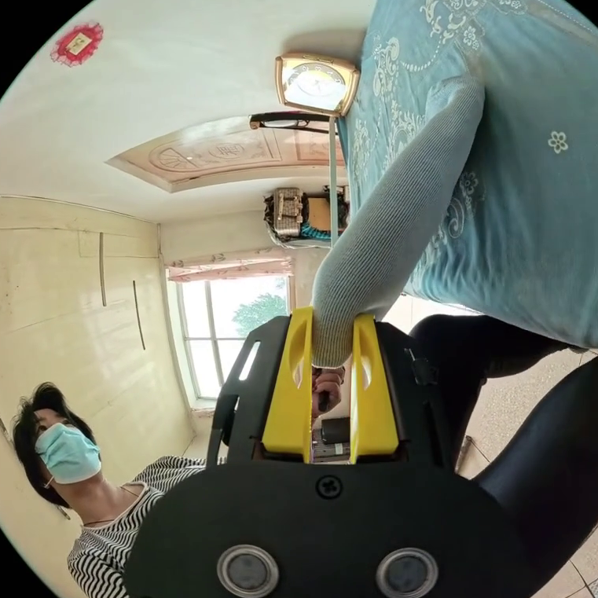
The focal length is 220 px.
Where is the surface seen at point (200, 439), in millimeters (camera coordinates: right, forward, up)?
(-2335, 4105, -3077)

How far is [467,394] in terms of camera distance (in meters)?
0.31

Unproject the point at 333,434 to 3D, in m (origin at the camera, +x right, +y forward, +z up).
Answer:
(0.593, 3.611, -2.560)

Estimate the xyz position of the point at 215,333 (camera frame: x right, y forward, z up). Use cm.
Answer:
(-168.5, 424.2, -66.3)

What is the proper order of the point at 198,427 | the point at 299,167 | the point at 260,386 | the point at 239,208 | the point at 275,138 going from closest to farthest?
the point at 260,386, the point at 275,138, the point at 299,167, the point at 239,208, the point at 198,427

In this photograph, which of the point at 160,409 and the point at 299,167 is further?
the point at 160,409

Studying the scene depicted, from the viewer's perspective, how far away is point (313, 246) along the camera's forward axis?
3.10 m

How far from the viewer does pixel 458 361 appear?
329 mm

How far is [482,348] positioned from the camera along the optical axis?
32.1 centimetres

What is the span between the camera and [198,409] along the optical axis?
422.0cm

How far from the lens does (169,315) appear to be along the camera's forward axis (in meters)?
3.95

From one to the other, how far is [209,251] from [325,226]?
2107 millimetres

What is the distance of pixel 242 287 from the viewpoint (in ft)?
13.03

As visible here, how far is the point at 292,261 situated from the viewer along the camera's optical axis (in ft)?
11.83

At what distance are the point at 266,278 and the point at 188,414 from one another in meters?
3.52

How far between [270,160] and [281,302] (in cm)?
238.4

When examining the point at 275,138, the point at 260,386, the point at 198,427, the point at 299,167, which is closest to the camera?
the point at 260,386

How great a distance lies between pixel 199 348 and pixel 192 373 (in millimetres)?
681

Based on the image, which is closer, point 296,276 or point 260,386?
point 260,386

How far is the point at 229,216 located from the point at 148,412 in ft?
11.96

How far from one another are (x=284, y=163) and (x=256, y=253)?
1649mm

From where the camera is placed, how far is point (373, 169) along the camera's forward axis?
2.371ft

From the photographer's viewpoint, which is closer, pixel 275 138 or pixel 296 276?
pixel 275 138
